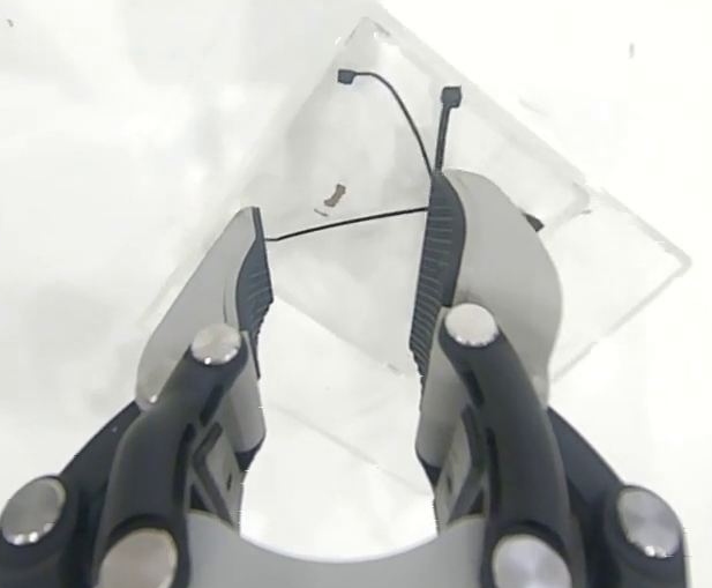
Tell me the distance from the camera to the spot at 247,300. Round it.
It's roughly 4 inches from the lens.
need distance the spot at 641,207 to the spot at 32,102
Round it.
Estimated: 7 inches.
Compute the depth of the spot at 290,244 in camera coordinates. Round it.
6 inches from the camera.
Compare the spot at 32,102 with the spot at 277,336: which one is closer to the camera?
That would be the spot at 32,102.
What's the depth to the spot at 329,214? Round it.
About 6 inches.
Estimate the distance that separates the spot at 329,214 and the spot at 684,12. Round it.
About 4 inches apart.
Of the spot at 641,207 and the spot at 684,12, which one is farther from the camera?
The spot at 641,207, I'd say.
